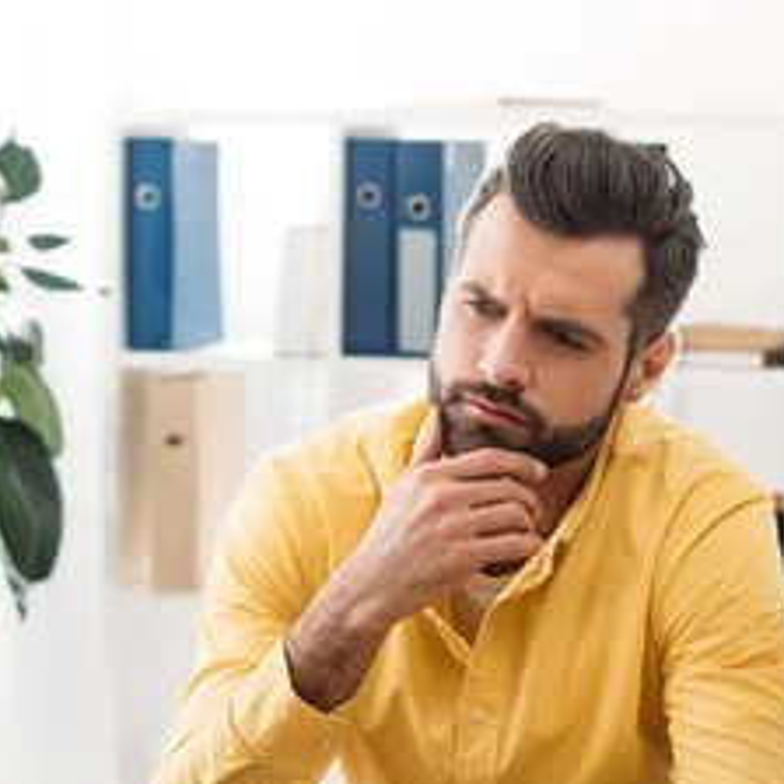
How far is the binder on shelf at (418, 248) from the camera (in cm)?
367.0
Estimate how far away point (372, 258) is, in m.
3.684
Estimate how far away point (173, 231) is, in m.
3.777
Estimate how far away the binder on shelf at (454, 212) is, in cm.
362.7
